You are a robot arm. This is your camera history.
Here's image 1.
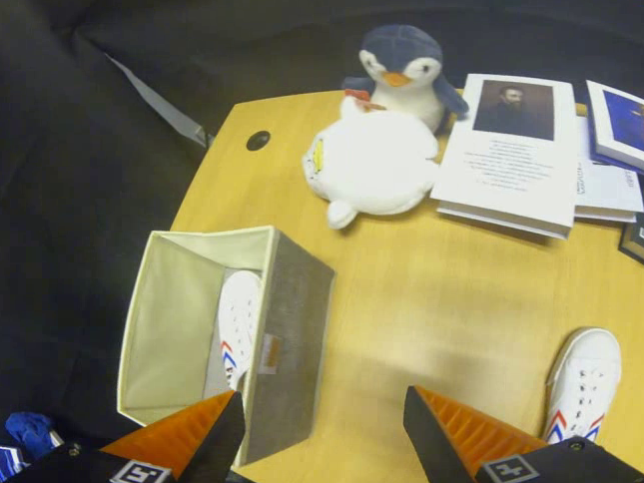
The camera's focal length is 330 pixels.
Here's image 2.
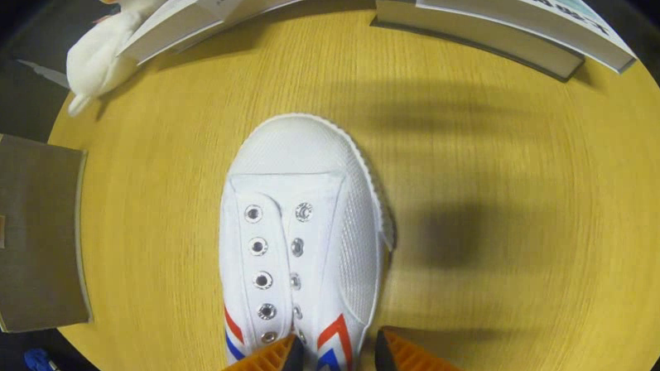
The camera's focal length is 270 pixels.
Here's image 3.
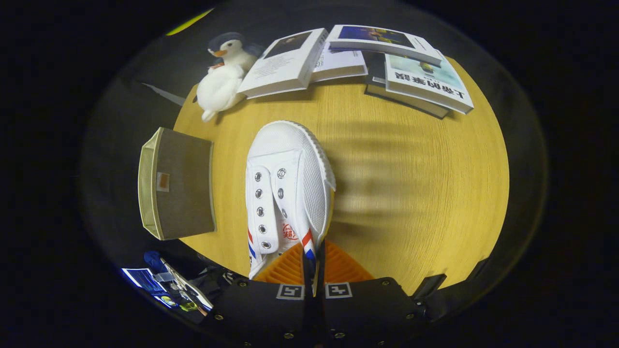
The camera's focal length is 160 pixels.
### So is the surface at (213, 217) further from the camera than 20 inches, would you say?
nope

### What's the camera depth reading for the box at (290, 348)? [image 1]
12.2 inches

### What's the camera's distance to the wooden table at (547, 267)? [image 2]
5.1 inches

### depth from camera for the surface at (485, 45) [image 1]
14.9 inches

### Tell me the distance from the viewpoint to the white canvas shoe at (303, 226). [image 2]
5.2 inches

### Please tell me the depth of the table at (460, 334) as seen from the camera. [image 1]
13.4 inches

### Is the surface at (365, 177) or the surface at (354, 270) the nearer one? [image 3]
the surface at (354, 270)

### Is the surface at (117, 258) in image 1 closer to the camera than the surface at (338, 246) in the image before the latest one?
nope

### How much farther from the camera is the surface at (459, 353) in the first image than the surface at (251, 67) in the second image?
4.5 inches

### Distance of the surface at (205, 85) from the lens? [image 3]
9.6 inches

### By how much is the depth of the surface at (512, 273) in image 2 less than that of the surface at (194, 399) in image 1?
10.1 inches

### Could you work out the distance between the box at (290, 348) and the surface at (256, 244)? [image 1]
5.0 inches

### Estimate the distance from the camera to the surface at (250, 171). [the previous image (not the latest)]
5.8 inches

